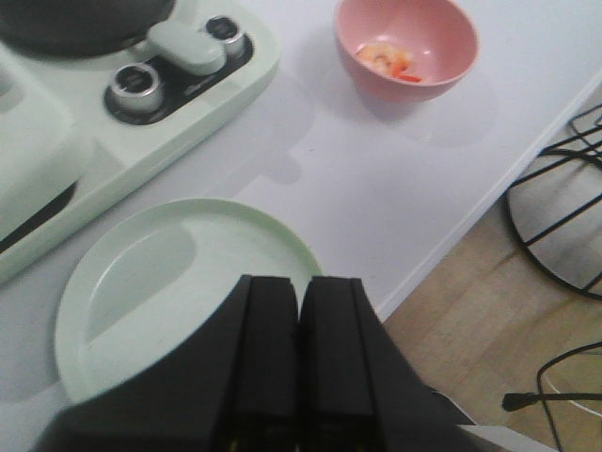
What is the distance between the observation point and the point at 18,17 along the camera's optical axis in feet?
1.165

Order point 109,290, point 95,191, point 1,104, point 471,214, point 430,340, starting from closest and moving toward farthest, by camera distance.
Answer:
point 1,104
point 95,191
point 109,290
point 471,214
point 430,340

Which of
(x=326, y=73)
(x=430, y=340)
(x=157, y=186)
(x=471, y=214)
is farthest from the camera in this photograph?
(x=430, y=340)

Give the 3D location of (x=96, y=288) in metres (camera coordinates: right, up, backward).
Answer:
(-0.144, -0.059, -0.327)

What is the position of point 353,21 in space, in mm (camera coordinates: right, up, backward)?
(49, 177, -445)

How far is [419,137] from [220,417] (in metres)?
0.405

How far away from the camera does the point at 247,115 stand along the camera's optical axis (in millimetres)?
425

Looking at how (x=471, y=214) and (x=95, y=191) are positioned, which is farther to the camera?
(x=471, y=214)

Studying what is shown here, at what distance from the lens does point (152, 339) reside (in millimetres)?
318

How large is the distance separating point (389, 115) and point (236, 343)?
0.394m

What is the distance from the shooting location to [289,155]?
0.410 metres

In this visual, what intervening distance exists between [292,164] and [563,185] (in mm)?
1366

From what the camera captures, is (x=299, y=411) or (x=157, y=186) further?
(x=157, y=186)

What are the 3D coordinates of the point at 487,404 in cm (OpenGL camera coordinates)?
(44.3, -47.5, -110.9)

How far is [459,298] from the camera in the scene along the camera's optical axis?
123.3cm

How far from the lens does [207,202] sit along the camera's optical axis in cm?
35.4

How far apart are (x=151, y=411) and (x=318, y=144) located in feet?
1.203

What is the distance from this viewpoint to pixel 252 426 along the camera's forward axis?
0.236ft

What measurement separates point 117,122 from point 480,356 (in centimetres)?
110.4

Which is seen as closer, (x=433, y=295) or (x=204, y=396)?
(x=204, y=396)

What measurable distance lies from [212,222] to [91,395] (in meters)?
0.140

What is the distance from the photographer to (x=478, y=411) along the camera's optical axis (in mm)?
1097

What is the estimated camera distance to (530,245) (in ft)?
4.373
